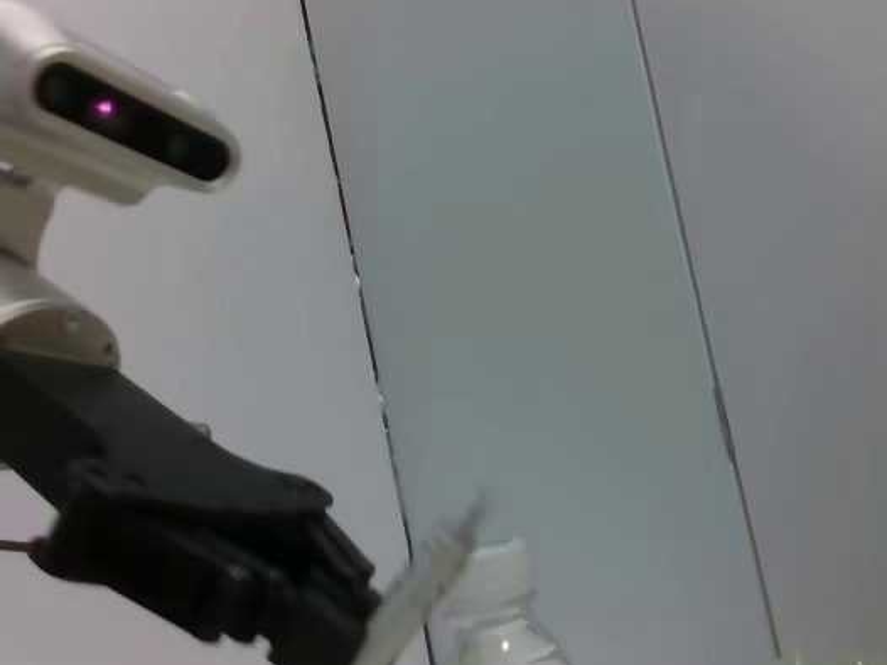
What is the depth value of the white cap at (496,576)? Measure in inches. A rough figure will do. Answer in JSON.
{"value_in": 13}
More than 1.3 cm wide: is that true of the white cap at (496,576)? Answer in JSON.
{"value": true}
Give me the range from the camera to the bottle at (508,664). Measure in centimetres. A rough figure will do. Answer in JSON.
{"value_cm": 33}
